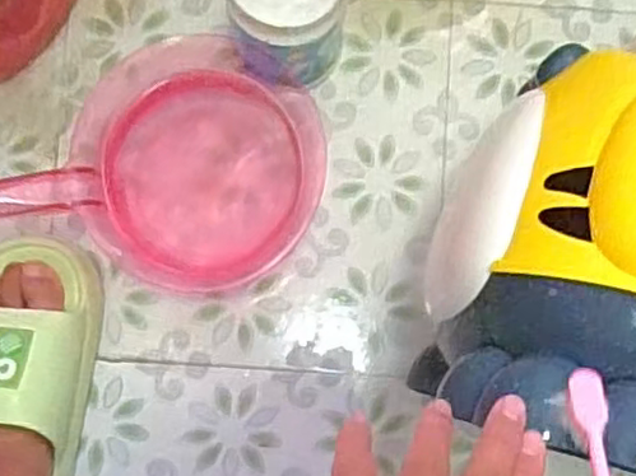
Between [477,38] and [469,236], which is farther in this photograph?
[477,38]

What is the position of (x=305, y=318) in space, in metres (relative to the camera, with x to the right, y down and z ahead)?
(-0.010, 0.062, 0.623)

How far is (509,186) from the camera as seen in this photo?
406 millimetres

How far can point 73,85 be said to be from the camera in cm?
64.8

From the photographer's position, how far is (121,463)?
23.58 inches

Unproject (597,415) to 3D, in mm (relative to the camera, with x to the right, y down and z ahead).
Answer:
(109, 69, 315)

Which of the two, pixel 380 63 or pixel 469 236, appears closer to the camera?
pixel 469 236

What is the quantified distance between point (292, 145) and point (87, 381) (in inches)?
9.09

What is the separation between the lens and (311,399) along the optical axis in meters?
0.61

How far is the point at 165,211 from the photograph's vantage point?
614 millimetres

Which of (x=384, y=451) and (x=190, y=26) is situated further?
(x=190, y=26)

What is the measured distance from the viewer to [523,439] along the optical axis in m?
0.32

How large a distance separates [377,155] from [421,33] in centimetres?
10.5

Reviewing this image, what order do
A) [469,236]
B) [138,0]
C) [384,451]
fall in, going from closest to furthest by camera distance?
[469,236], [384,451], [138,0]

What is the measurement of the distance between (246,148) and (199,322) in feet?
0.44

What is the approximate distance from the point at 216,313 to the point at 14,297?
5.68 inches

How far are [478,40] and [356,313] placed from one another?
23.9cm

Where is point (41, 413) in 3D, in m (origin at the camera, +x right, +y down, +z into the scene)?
(-0.188, 0.119, 0.549)

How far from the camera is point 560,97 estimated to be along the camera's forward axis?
1.381 feet

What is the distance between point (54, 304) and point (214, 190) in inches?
5.65

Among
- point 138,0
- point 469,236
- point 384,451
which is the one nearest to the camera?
point 469,236

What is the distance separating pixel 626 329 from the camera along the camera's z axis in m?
0.37

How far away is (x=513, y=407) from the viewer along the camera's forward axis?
327mm
